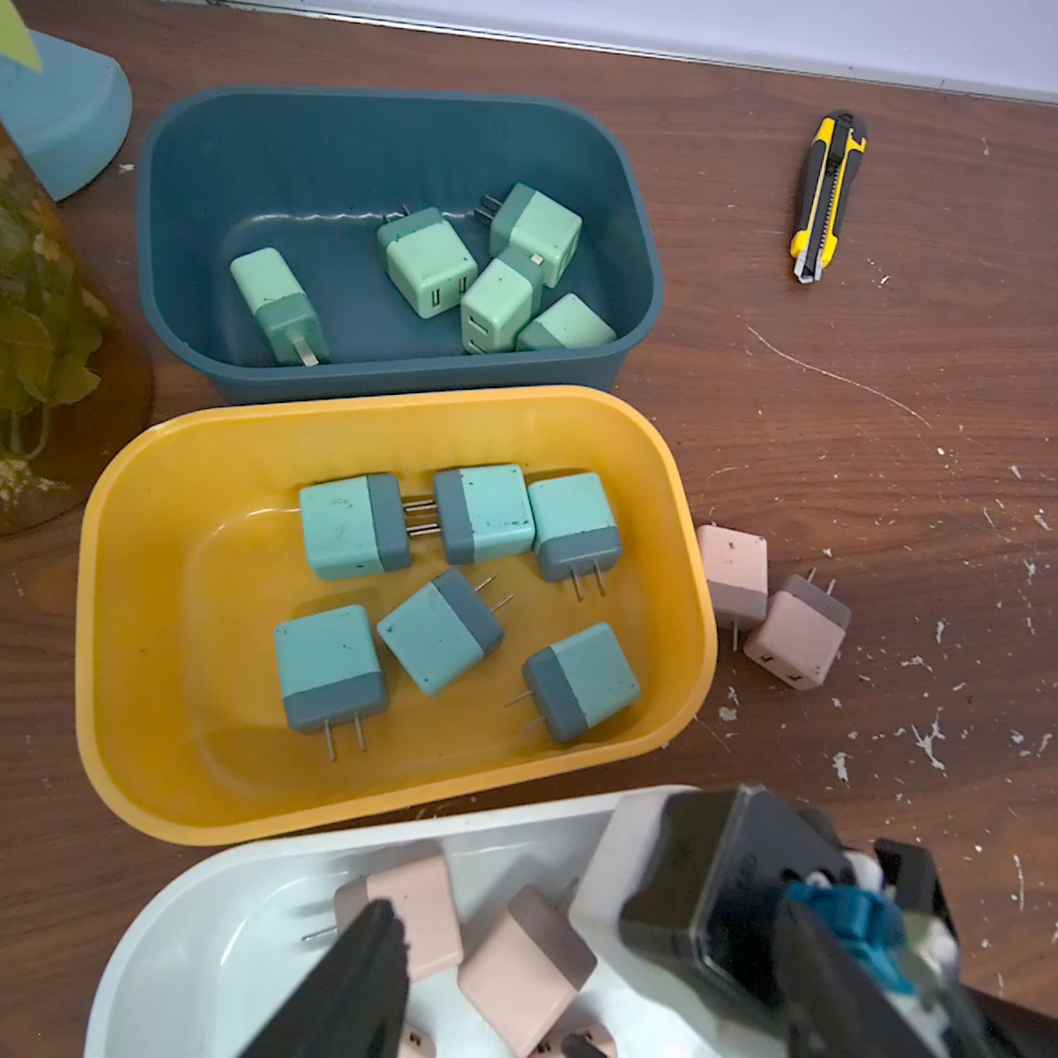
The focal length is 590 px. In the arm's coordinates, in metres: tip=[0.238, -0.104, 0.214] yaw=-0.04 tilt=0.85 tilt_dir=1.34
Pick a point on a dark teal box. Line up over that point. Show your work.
Dark teal box: pixel (169, 182)
Where the gripper would land: (489, 849)
Gap right in the image ≈ -0.173 m
Gap up in the image ≈ 0.287 m
Image right, in the arm's axes = (cos(yaw), sin(yaw)) = (cos(-0.04), sin(-0.04)) = (0.999, -0.040)
Image up, in the arm's axes = (-sin(yaw), cos(yaw)) = (0.040, 0.999)
Move = gap right · image right + gap up · image up = -0.173 · (0.999, -0.040) + 0.287 · (0.040, 0.999) = (-0.161, 0.294) m
New position = tip + move = (0.238, -0.104) + (-0.161, 0.294) = (0.077, 0.190) m
Distance to move = √((-0.161)² + 0.294²) = 0.335 m
Lined up to begin with (within 0.02 m)? 0.335 ≥ 0.02, so no
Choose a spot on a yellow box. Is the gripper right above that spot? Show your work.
Yellow box: pixel (124, 551)
Where the gripper would land: (489, 849)
Gap right in the image ≈ -0.155 m
Gap up in the image ≈ 0.109 m
Image right, in the arm's axes = (cos(yaw), sin(yaw)) = (cos(-0.04), sin(-0.04)) = (0.999, -0.040)
Image up, in the arm's axes = (-sin(yaw), cos(yaw)) = (0.040, 0.999)
Move = gap right · image right + gap up · image up = -0.155 · (0.999, -0.040) + 0.109 · (0.040, 0.999) = (-0.150, 0.115) m
New position = tip + move = (0.238, -0.104) + (-0.150, 0.115) = (0.088, 0.011) m
Distance to move = √((-0.150)² + 0.115²) = 0.189 m
Lined up (within 0.02 m)? 0.189 ≥ 0.02, so no
